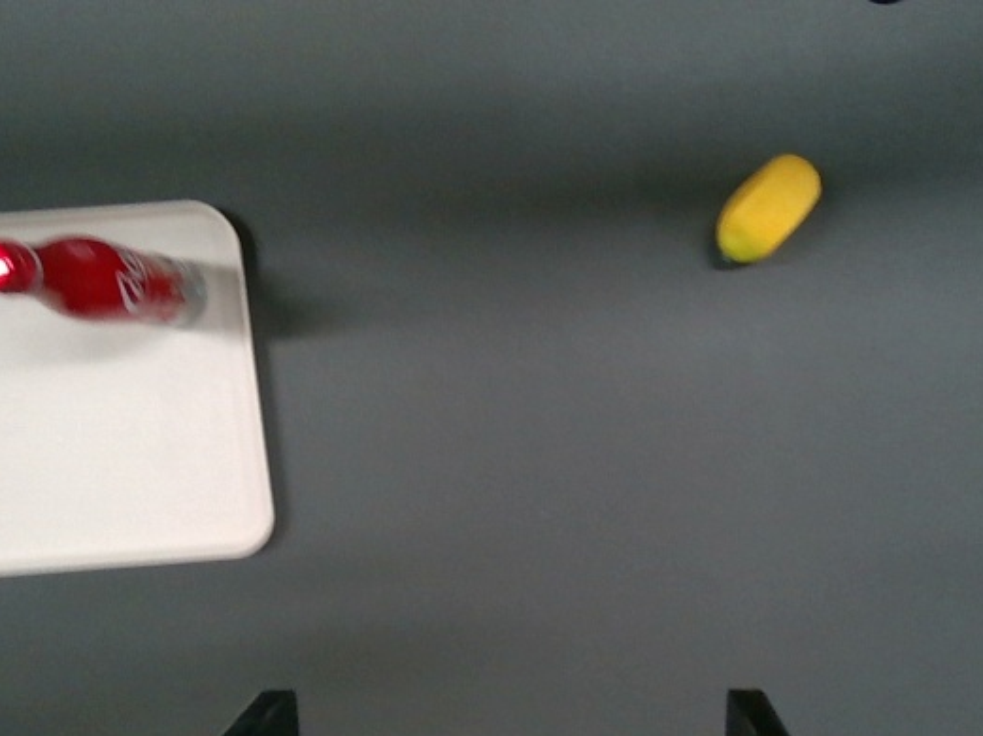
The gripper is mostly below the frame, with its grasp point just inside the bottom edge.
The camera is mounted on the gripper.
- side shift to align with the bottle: Left: 10.0 inches
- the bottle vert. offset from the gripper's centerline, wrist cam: Up: 4.8 inches
